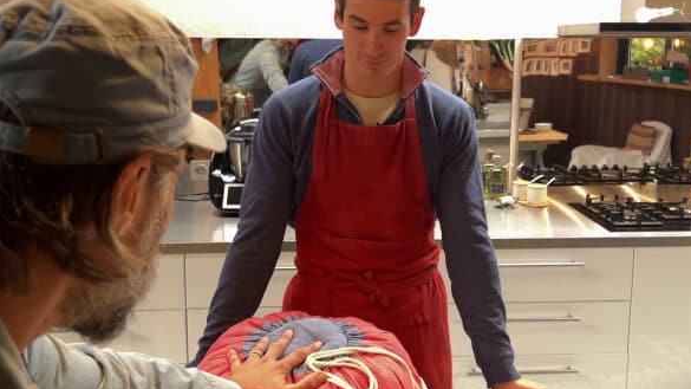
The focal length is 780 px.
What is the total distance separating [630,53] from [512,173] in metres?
0.64

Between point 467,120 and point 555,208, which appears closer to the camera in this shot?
point 467,120

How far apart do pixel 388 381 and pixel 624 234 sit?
1.68 meters

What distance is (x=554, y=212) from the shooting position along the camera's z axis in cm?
280

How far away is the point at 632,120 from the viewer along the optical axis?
3028 mm

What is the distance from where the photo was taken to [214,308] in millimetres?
1466

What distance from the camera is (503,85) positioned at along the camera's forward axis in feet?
9.83

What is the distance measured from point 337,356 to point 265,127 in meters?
0.67

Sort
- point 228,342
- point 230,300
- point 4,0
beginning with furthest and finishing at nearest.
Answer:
point 230,300 > point 228,342 > point 4,0

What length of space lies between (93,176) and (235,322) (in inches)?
32.5

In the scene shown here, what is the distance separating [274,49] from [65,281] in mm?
2235

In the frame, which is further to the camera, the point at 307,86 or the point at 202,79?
the point at 202,79

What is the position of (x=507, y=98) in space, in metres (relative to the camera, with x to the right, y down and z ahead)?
(0.63, -0.37, 3.01)

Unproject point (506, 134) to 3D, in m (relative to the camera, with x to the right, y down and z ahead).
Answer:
(0.64, -0.24, 3.06)

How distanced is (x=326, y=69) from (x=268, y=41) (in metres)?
1.30

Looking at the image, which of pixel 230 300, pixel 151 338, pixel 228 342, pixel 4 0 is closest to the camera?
pixel 4 0

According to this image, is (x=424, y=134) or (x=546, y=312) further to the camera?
(x=546, y=312)

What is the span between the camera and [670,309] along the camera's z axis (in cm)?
253

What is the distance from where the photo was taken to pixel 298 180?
1.59 m

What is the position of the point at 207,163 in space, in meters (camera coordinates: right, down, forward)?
(-0.54, -0.12, 3.04)

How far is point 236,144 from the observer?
279 centimetres

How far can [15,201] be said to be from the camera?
64 cm

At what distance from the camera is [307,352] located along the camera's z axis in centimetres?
105
